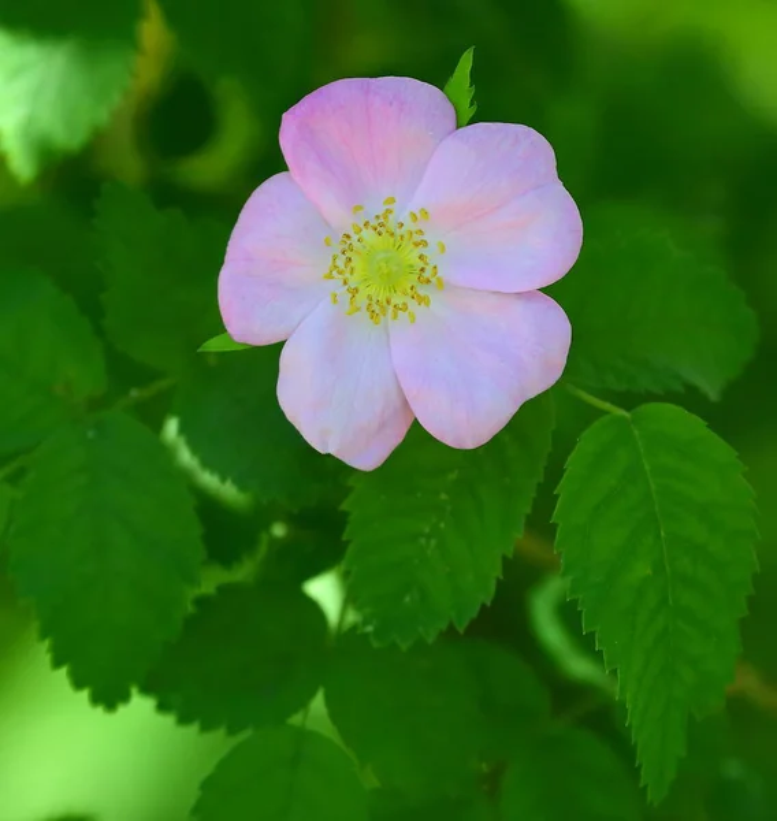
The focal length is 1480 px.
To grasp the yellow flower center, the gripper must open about 1.5 centimeters.
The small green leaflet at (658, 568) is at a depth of 17.5 centimeters.
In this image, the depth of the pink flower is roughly 18.1 centimeters.
